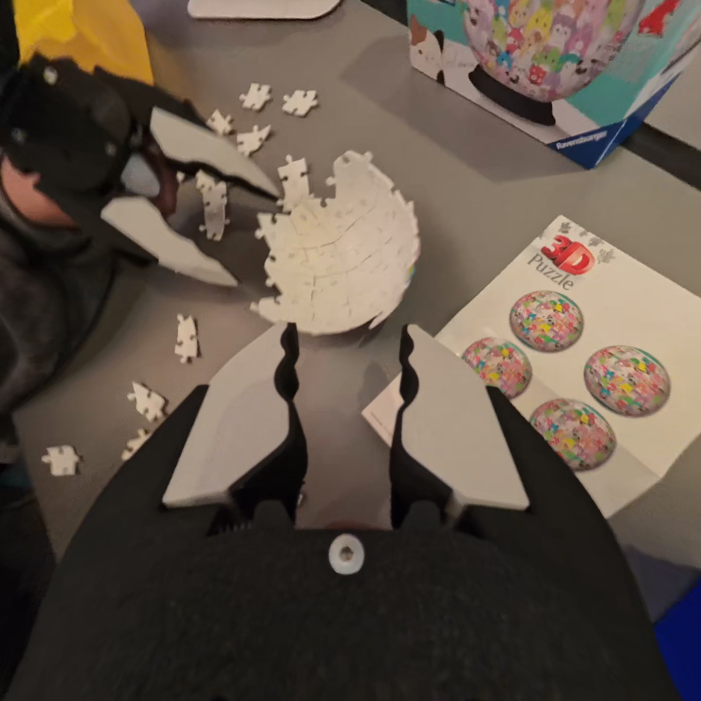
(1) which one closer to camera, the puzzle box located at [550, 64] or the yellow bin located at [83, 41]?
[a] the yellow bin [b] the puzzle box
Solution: [b]
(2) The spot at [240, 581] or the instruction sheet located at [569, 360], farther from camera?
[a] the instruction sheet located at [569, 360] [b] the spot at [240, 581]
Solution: [a]
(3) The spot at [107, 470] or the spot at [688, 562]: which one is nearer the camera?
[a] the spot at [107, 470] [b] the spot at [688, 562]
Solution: [b]
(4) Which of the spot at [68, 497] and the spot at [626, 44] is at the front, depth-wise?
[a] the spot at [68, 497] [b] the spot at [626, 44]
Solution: [b]
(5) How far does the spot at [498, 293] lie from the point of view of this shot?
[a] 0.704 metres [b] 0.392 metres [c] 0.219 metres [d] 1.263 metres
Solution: [c]
